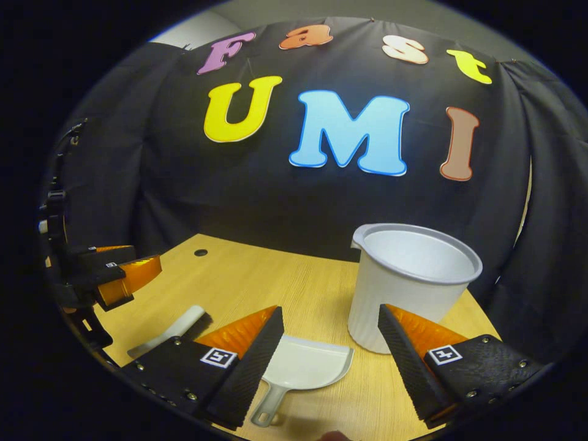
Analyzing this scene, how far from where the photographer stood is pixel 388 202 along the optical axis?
56.4 centimetres

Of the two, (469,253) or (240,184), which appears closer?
(469,253)

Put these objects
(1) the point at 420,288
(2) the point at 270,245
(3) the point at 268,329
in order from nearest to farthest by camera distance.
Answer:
(3) the point at 268,329 < (1) the point at 420,288 < (2) the point at 270,245

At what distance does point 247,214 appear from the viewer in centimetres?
70.6

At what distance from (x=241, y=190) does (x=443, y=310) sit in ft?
2.26

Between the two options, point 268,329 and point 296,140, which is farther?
point 296,140

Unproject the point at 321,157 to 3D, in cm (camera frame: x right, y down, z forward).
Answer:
(8.1, -22.3, 57.9)

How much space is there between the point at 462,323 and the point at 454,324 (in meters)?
0.03

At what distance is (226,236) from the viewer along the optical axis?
765 mm

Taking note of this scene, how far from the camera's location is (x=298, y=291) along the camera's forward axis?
0.47 metres

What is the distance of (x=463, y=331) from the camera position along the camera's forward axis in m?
0.27

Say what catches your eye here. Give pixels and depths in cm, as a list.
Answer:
- garbage bin (413, 278): 19.3 cm

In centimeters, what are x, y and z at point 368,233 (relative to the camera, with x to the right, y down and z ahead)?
(13.1, 2.6, 32.6)

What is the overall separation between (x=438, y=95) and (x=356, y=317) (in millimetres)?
798

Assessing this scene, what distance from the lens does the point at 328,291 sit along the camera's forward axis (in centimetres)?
48.0

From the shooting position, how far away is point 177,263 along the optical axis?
557 mm

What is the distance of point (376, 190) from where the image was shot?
0.56 m

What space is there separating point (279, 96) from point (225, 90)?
0.799ft
